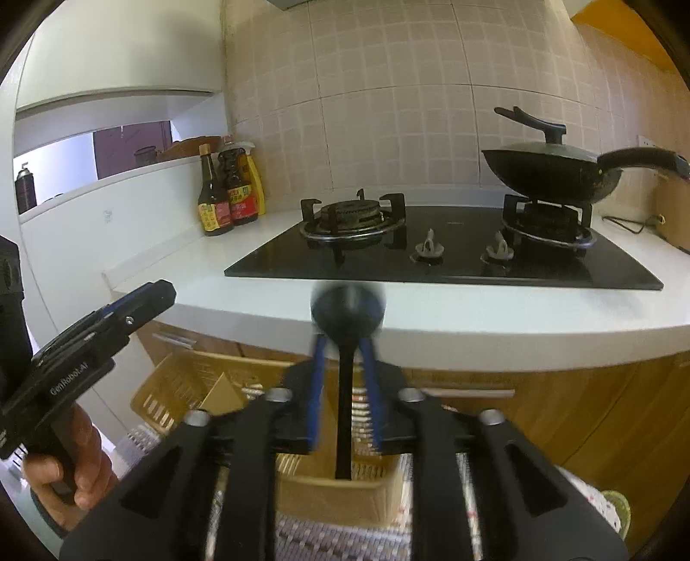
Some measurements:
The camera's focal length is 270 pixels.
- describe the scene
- This is a kitchen with a white counter, a black gas stove and beige tiled walls. A covered pan sits on the right burner, and some sauce bottles stand in the corner to the left. In the foreground there's a tan plastic basket behind a gripper, and a hand holding another black device at the left edge.
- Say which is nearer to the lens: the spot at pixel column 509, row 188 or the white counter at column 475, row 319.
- It looks like the white counter at column 475, row 319 is nearer.
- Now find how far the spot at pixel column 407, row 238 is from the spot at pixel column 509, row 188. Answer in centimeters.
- It's about 46.0 cm.
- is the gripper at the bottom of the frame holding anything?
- It looks like it's holding a black utensil with a rounded head, upright between its jaws.
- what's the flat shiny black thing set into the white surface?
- It's a two-burner gas cooktop.
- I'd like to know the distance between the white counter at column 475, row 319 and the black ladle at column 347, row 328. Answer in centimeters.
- ~16.6 cm
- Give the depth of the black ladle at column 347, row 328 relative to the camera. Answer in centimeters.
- The black ladle at column 347, row 328 sits about 11.7 cm away.
